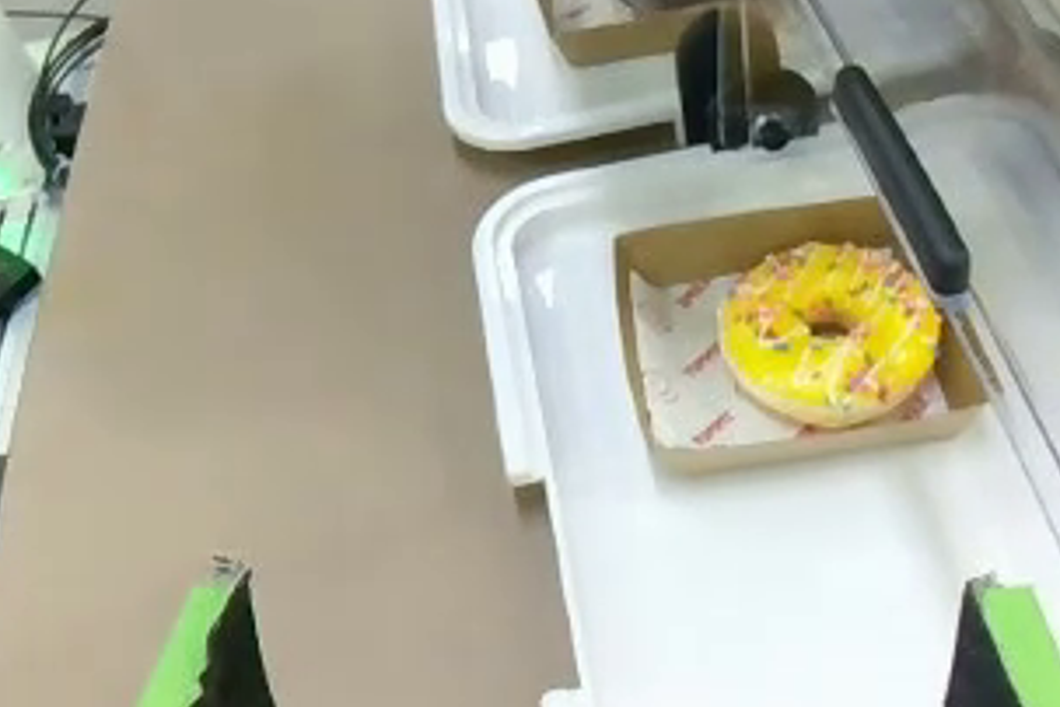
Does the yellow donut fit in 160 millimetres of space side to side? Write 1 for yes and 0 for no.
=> 1
